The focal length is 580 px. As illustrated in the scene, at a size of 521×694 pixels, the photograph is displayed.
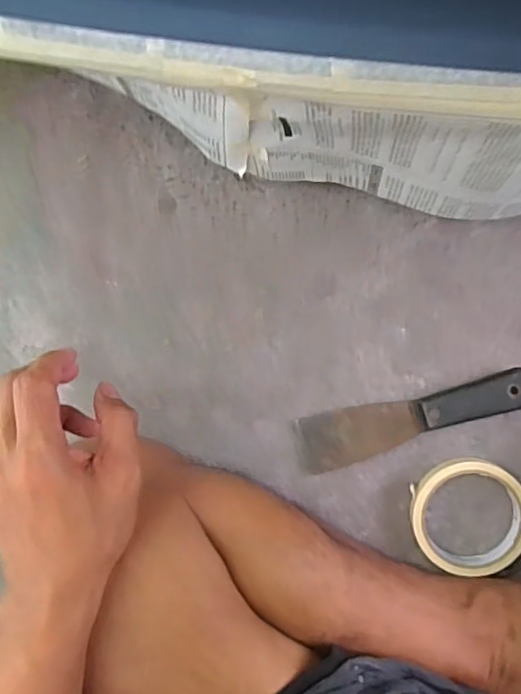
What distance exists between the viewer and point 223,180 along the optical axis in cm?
50.3

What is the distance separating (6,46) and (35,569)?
0.909 feet

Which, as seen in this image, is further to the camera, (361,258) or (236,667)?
(361,258)

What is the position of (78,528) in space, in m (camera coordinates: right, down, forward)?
(-0.098, 0.098, 0.316)

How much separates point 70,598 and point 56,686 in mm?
45

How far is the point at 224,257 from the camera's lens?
0.508m

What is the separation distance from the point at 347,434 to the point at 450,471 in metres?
0.090

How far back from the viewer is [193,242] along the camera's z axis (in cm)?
51.0

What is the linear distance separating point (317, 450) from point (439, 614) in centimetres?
15.4

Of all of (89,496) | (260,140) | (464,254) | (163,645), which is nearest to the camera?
(89,496)

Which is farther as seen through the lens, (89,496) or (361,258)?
(361,258)

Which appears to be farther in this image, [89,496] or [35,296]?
[35,296]

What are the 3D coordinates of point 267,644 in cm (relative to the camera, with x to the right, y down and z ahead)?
(0.5, 19.5, 37.8)

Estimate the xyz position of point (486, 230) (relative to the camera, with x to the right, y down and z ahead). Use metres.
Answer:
(0.187, -0.097, 0.479)

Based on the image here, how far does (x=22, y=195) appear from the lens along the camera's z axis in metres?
0.526

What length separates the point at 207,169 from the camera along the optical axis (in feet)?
1.651

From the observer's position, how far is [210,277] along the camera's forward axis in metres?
0.509

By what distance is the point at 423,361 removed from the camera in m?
0.488

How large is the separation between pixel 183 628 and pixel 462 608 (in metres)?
0.223

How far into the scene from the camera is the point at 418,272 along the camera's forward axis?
0.487 meters

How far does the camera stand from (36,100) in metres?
0.520

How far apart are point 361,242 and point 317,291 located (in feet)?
0.181

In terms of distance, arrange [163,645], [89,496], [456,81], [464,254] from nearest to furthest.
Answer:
[456,81]
[89,496]
[163,645]
[464,254]
